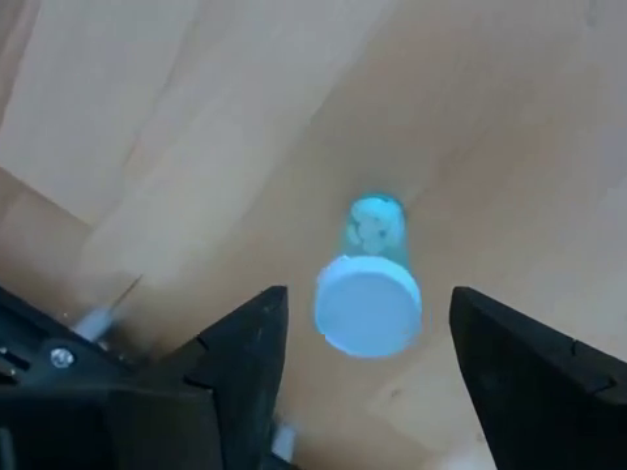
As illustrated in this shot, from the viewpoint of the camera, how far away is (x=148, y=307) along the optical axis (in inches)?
7.46

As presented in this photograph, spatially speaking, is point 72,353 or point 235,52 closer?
point 235,52

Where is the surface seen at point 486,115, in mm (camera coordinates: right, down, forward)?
(57, -39, 136)

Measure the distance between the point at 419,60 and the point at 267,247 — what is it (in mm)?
87

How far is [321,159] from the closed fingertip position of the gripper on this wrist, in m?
0.064

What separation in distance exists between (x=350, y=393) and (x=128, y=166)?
0.446ft

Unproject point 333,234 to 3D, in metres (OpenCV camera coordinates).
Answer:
(0.008, 0.000, 0.162)

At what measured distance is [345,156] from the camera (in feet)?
0.487

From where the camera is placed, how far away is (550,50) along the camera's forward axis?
12.6 centimetres

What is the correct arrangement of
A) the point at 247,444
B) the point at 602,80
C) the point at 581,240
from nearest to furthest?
the point at 247,444, the point at 602,80, the point at 581,240

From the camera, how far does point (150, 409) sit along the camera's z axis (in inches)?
1.84

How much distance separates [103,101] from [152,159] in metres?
0.025

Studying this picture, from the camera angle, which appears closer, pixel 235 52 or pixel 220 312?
pixel 235 52

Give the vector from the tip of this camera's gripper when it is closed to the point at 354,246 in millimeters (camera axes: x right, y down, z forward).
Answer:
(-1, -17, 22)

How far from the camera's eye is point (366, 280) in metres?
0.101

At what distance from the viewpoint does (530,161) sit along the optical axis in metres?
0.140

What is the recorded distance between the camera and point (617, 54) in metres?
0.123

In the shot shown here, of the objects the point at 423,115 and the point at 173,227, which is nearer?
the point at 423,115

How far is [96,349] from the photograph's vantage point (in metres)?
0.176

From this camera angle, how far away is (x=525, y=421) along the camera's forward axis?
72mm

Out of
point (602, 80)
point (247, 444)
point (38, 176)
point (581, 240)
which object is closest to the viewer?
point (247, 444)

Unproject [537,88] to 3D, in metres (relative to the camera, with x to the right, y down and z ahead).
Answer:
(0.071, -0.046, 0.131)

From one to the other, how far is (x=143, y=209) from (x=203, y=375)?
12.1 cm

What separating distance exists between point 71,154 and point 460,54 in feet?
0.473

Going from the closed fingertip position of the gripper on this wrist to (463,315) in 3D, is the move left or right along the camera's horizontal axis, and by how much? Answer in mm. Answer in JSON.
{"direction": "right", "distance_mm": 21}

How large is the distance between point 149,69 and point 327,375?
0.143 meters

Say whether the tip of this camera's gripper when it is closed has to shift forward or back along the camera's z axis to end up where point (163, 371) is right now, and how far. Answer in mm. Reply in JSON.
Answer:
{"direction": "back", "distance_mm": 44}
